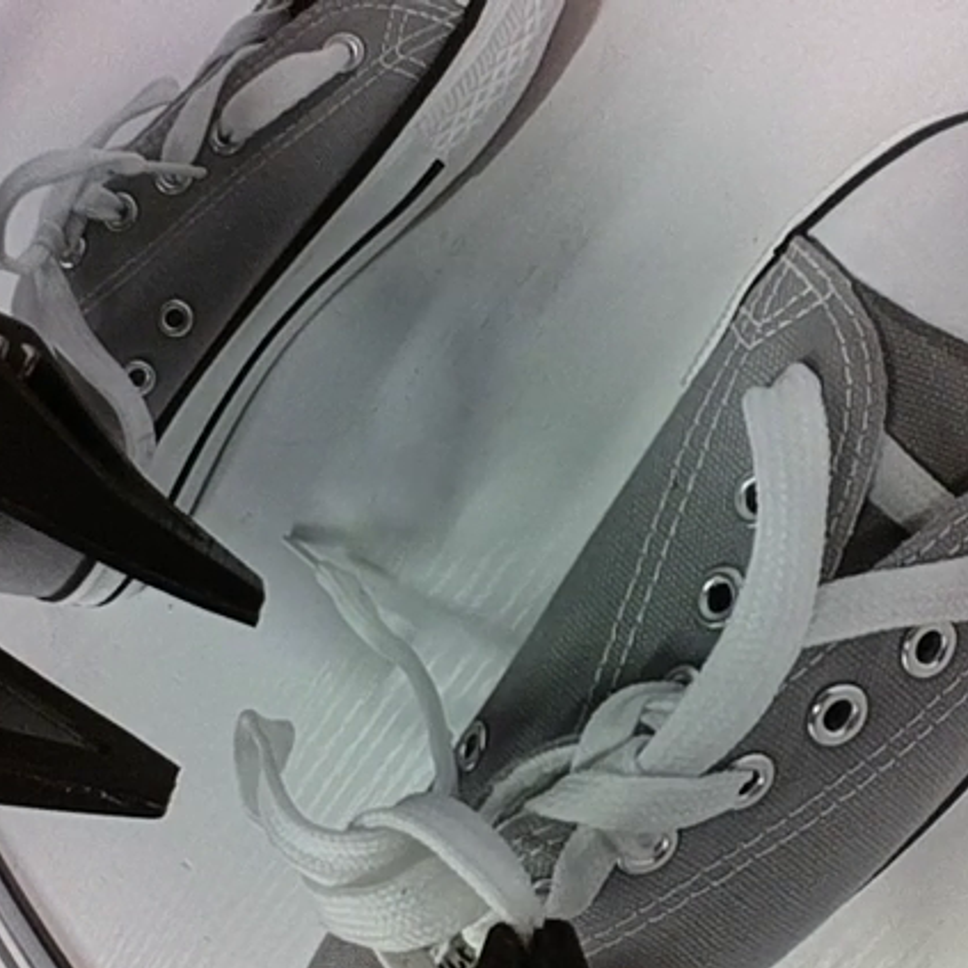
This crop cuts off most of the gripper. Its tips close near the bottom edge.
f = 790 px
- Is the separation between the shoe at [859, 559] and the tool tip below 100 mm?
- Yes.
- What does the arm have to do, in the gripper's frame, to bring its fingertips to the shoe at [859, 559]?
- 44 mm right, 39 mm up and 34 mm forward.
